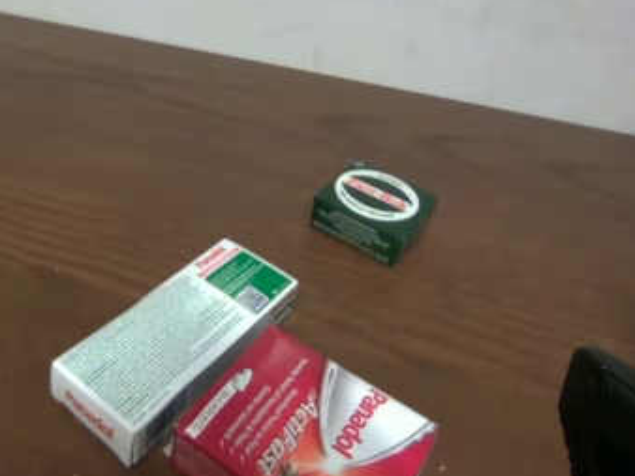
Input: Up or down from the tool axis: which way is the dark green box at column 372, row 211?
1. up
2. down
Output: 2. down
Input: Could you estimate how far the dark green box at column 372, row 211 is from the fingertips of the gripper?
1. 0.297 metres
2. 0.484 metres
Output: 1. 0.297 metres
